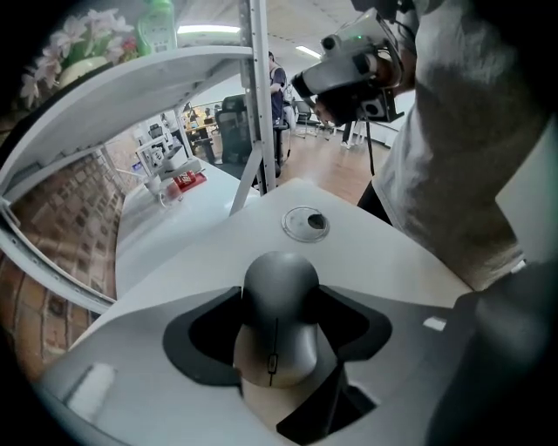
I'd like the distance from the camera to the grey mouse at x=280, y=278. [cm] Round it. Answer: It's 11 centimeters away.
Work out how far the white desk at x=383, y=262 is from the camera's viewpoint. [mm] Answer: Around 135 millimeters.
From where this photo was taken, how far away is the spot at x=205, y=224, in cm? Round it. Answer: 37 centimeters.
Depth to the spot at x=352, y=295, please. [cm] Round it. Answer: It's about 8 centimeters away.
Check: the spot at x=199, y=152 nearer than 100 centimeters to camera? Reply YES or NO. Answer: NO
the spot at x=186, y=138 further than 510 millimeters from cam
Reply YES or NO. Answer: YES
